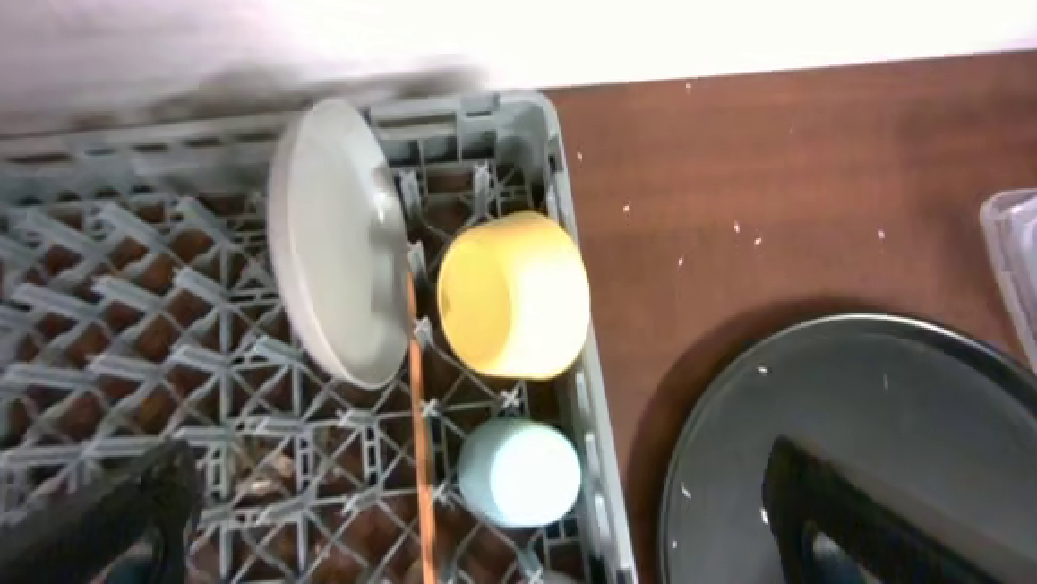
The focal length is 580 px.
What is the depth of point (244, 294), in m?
0.47
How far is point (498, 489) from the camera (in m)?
0.34
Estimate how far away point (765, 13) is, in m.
0.48
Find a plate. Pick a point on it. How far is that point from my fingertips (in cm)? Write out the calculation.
Where the fingertips would meet: at (481, 468), depth: about 9.5 cm
Plate: at (339, 246), depth: about 39.9 cm
Ahead = object depth - fingertip depth = 39.9 - 9.5 = 30.4 cm
Right of the fingertips: about -10.0 cm
Down from the fingertips: about -4.5 cm
Straight-line distance = sqrt(ahead^2 + right^2 + down^2) = sqrt(30.4^2 + (-10.0)^2 + (-4.5)^2) = 32.3 cm
